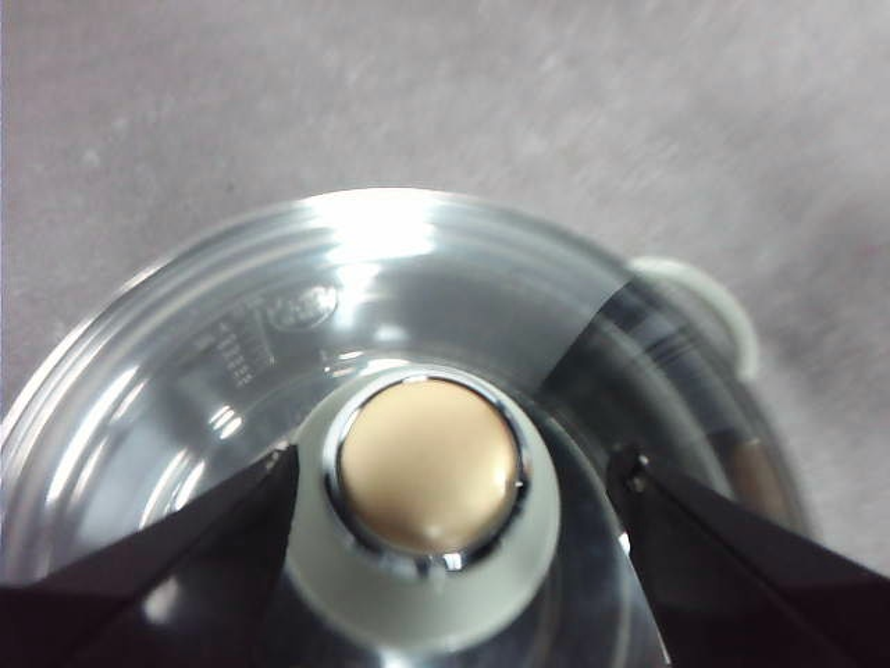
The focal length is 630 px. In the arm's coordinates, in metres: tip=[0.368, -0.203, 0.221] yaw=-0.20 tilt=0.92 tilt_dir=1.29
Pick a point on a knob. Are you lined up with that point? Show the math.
Knob: at (429, 480)
Where the gripper would land if it went straight down: (452, 473)
Error right in the picture ≈ -0.005 m
Error up in the picture ≈ -0.002 m
Picture right, in the arm's axes = (cos(yaw), sin(yaw)) = (cos(-0.20), sin(-0.20)) = (0.980, -0.199)
Picture up, in the arm's axes = (-sin(yaw), cos(yaw)) = (0.199, 0.980)
Move = error right * picture right + error up * picture up = -0.005 * (0.980, -0.199) + (-0.002) * (0.199, 0.980) = (-0.005, -0.001) m
Target = tip + move = (0.368, -0.203) + (-0.005, -0.001) = (0.363, -0.204) m
Length of the move = sqrt((-0.005)^2 + (-0.001)^2) = 0.005 m
Lined up (within 0.02 m)? 0.005 < 0.02, so yes
